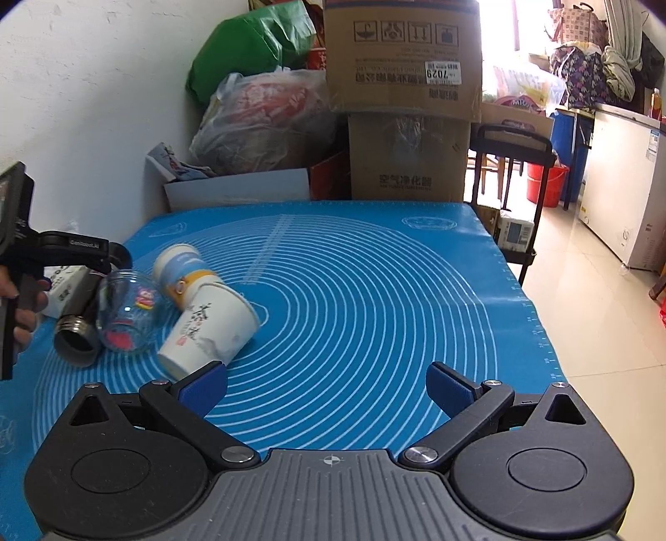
The depth of the spot at pixel <528, 79> minus the depth of the spot at pixel <241, 304> comes out to 0.228 m.
In this image, the depth of the spot at pixel <378, 349> is roughly 0.273 m.
In camera coordinates, the spot at pixel <71, 207> has a depth of 0.395 m.
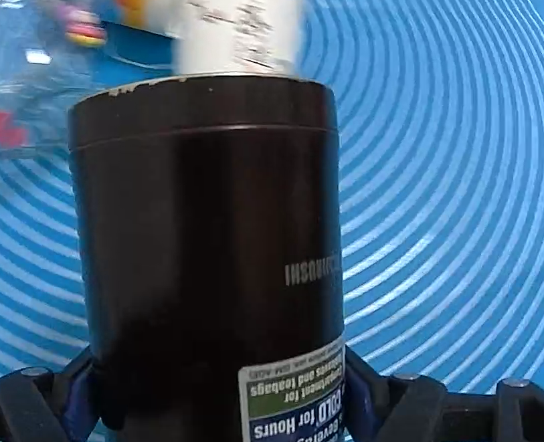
The depth of the spot at pixel <464, 155> minus the depth of the spot at pixel <154, 164> comes out to 0.168 m.
In this image, the depth of the spot at pixel <391, 87> is roughly 0.278 m.
In camera coordinates, the spot at pixel <154, 136> has a depth of 0.097 m.
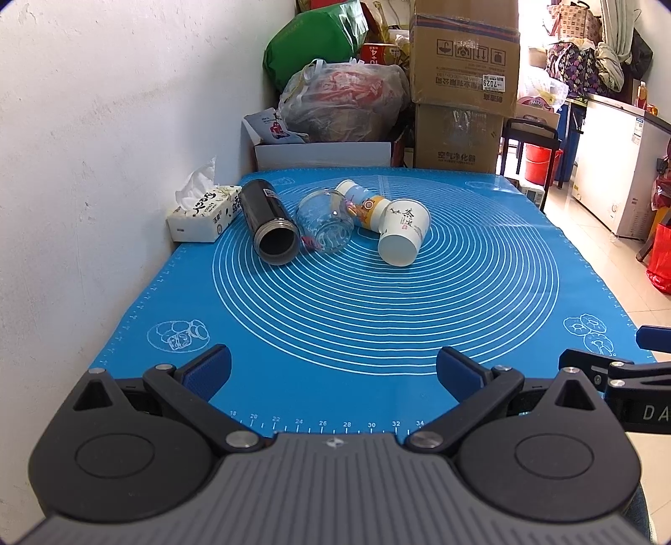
The depth of the spot at pixel <524, 125> minus the depth of the spot at pixel <215, 61> comes out to 0.167 m.
In this image, the depth of the spot at pixel <350, 32> is roughly 0.777 m.
In camera coordinates, the spot at pixel <344, 34> has a depth of 0.697 m.
